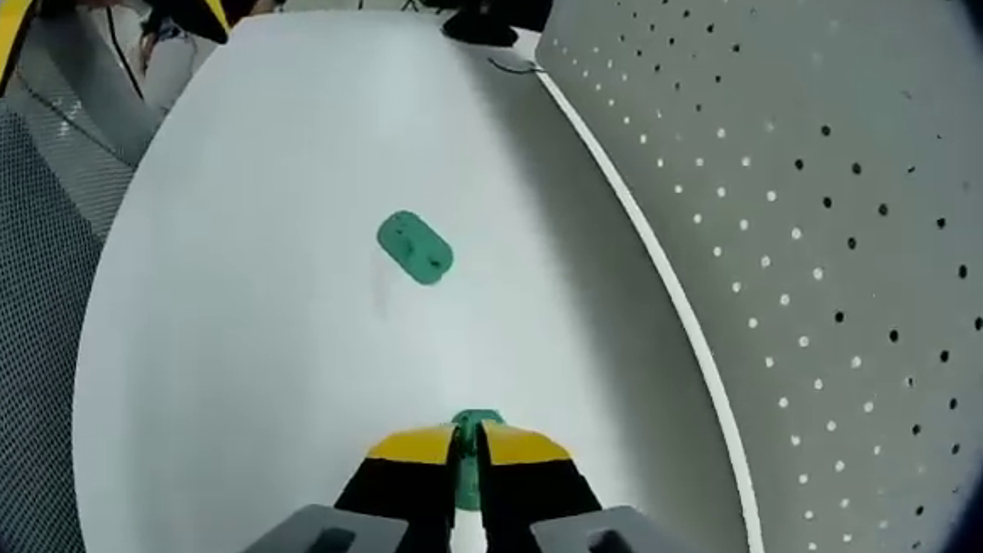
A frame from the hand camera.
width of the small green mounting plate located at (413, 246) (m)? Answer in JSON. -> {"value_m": 0.024}
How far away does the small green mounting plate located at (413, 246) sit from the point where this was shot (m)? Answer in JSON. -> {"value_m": 0.184}
